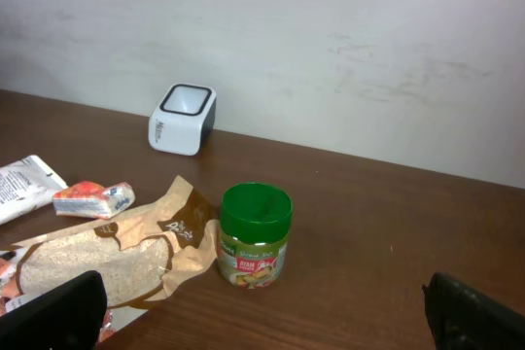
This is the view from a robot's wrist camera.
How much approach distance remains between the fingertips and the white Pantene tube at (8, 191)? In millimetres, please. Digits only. 235
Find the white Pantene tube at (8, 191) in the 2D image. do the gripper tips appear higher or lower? lower
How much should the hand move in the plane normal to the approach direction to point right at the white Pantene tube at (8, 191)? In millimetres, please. left 284, down 91
